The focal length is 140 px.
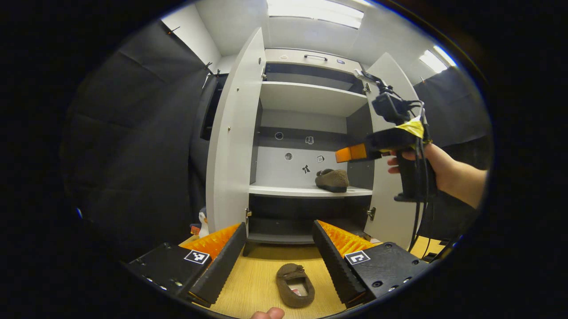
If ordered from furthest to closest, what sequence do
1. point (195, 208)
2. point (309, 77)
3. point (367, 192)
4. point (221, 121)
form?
point (195, 208) → point (309, 77) → point (367, 192) → point (221, 121)

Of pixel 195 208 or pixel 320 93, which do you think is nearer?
pixel 320 93

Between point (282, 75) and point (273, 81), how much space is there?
0.069 meters

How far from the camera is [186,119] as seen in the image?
0.724 m

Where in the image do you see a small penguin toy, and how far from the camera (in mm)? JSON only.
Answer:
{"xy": [203, 221], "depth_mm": 403}

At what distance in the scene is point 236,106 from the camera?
0.238 meters

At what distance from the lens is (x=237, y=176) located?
289mm

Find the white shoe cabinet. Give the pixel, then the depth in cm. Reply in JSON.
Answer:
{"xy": [306, 191], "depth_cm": 41.3}

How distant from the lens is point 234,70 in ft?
0.639

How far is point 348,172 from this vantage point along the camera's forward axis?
693 mm

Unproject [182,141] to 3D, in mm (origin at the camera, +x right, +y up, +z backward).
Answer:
(-607, 140, -701)

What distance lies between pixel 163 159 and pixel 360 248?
2.772ft

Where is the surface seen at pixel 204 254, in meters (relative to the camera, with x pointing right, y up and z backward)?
(-0.052, -0.071, -0.064)

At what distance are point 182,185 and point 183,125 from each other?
425mm

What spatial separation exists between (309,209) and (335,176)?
1.167 feet

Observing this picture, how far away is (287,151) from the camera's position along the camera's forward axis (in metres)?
0.689

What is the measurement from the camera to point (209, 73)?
0.936 metres

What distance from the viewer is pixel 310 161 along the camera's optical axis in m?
0.691

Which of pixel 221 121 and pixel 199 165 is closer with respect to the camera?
pixel 221 121
